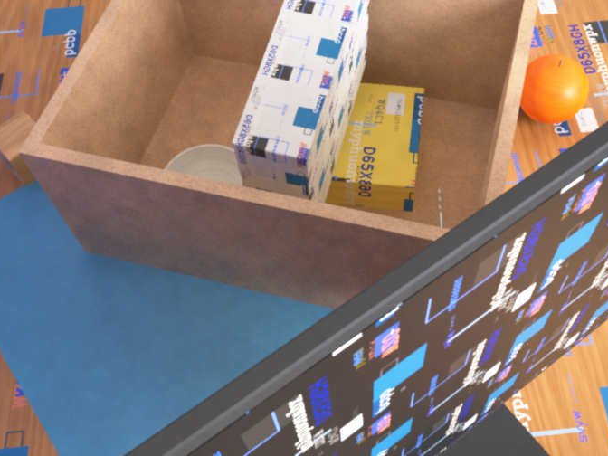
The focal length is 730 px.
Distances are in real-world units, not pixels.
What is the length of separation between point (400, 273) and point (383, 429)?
146 millimetres

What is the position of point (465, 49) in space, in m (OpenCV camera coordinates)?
(0.171, -0.190, 0.764)

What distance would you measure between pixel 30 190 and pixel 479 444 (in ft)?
1.778

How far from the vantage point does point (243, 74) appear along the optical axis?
88.1 cm

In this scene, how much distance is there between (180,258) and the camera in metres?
0.717

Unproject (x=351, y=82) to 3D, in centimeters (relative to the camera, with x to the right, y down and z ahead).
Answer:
(4.7, -14.4, 72.1)

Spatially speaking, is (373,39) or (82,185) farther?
(373,39)

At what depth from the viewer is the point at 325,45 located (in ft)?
2.016

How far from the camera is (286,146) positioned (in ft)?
1.886

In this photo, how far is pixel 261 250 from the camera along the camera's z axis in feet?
2.136

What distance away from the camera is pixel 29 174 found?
810mm

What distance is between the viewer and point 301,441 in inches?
10.93

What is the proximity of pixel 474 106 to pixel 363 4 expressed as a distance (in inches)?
8.64

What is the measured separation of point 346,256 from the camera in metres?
0.615

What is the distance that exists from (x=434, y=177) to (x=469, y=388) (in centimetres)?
40.1

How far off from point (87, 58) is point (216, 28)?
8.38 inches

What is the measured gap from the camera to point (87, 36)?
0.937 metres

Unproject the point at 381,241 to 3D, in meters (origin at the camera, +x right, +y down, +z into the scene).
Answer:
(0.062, 0.010, 0.577)

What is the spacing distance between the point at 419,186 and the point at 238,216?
0.249 metres
